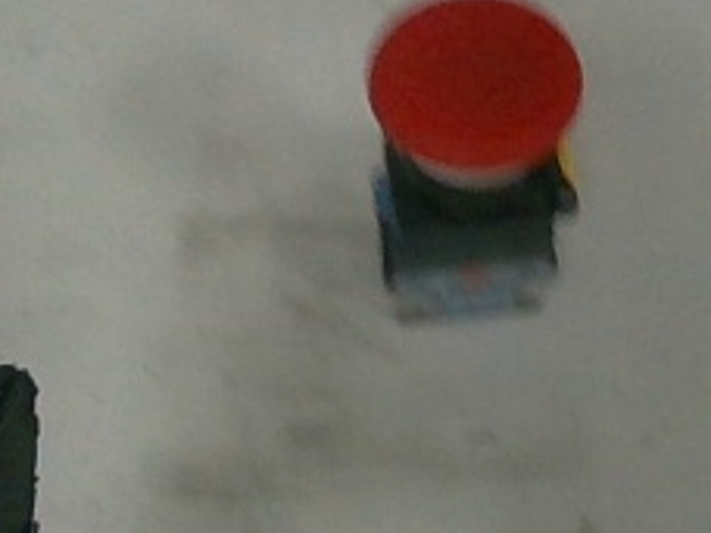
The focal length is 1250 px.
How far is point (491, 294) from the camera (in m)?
0.264
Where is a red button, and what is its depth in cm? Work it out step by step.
Pixel: (475, 79)
Edge pixels: (369, 81), (581, 81)
Size in pixels = 581 - 369 = 212 px
Actual size ≈ 3.7 cm
Distance from the camera = focal length × actual size / size in pixels = 1250 × 3.7 / 212 = 21.8 cm
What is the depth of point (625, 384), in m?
0.264
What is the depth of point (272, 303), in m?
0.275
